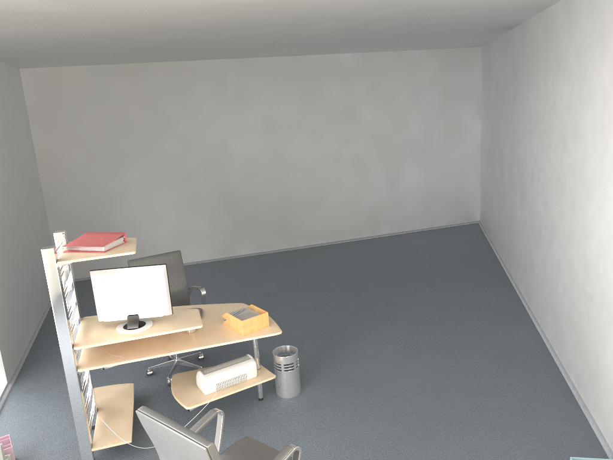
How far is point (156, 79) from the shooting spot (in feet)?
24.6

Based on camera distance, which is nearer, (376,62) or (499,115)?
(499,115)

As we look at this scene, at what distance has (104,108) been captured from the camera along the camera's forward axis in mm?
7383

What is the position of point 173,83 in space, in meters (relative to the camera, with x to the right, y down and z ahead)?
(-1.89, -2.09, 7.58)

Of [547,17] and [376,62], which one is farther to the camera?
[376,62]

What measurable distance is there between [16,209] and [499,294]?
5559 millimetres

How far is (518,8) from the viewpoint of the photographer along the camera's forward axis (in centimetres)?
458

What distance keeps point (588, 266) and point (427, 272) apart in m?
3.33

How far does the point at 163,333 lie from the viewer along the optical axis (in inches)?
141

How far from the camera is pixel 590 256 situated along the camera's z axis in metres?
3.75

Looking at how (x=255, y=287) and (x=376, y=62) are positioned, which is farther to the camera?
(x=376, y=62)

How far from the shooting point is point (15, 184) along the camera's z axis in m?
5.99

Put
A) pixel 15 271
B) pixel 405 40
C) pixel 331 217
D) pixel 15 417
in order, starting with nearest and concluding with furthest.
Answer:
pixel 15 417
pixel 15 271
pixel 405 40
pixel 331 217

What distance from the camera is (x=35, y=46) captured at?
4.91m

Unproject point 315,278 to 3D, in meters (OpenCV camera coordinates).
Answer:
(0.12, 0.66, 7.14)

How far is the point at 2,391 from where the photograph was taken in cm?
465

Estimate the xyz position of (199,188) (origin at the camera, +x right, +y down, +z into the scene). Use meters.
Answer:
(-1.62, -0.63, 7.99)

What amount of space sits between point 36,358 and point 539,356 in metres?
4.85

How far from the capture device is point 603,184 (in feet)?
11.4

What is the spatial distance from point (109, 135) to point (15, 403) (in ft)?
13.4

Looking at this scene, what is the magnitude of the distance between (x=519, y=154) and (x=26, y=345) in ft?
18.9

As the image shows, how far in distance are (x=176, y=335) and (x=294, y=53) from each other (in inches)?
197

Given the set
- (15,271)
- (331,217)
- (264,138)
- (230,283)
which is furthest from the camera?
(331,217)
